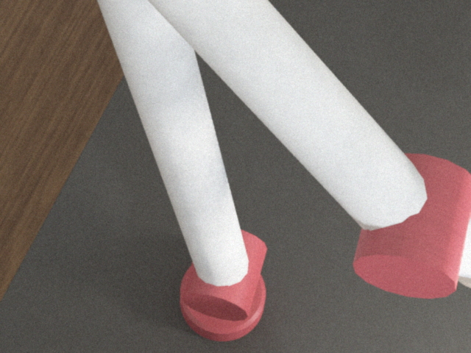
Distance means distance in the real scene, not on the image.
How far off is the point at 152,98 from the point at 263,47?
15.9cm

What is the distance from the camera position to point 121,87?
4.619 feet

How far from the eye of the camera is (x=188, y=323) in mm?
1291

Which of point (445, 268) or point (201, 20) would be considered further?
point (445, 268)

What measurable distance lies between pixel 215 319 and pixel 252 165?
0.199m

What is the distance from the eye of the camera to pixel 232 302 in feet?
3.878

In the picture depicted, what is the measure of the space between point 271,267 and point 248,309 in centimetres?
12.9

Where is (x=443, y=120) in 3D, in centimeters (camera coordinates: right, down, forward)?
(23.9, -6.5, 140.6)

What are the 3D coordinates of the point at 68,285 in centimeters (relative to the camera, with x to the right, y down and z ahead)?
(-17.8, 11.7, 130.9)

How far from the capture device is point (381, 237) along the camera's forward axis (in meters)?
0.779

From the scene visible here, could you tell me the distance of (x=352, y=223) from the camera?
53.14 inches

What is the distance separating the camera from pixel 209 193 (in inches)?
39.59

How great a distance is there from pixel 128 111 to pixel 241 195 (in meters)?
0.164

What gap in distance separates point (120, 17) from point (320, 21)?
712 mm

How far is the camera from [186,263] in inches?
52.11

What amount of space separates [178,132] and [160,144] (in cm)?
2.8

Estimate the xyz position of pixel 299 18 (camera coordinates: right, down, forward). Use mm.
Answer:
(76, -188, 1454)

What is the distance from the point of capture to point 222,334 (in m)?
1.265

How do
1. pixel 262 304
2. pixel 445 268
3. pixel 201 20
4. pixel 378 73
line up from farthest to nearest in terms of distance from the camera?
1. pixel 378 73
2. pixel 262 304
3. pixel 445 268
4. pixel 201 20

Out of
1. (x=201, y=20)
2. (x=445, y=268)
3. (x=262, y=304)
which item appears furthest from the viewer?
(x=262, y=304)

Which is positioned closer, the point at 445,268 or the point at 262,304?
the point at 445,268

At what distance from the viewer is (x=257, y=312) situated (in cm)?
126.9
